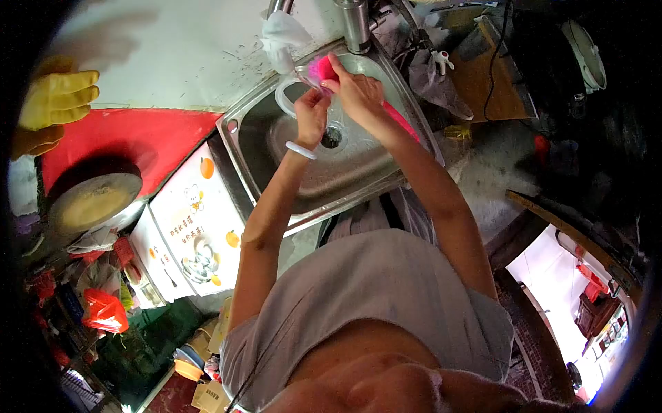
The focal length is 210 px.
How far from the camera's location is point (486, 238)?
1174 mm

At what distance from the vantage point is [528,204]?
3.321 ft

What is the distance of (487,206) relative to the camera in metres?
1.107

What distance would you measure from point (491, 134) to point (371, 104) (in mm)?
1195

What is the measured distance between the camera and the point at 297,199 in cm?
72.6

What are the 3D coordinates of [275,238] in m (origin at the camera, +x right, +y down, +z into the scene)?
(-0.091, 0.054, 0.349)

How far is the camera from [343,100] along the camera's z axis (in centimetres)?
30.8

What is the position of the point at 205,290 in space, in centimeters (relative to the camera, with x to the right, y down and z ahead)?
(-53.3, 35.8, 74.4)

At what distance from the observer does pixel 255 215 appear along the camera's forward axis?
0.340 meters

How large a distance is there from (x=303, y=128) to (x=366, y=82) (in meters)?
0.132

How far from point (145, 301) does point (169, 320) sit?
1.335m

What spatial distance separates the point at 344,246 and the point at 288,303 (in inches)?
4.91

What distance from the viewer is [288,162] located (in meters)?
0.351

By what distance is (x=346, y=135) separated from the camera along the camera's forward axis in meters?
0.644

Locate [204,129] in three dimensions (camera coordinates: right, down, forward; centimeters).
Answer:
(-36.5, -22.7, 51.2)

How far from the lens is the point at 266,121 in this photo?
24.65 inches

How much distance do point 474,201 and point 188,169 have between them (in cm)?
151.7

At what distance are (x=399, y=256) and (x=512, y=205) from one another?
141.3 cm
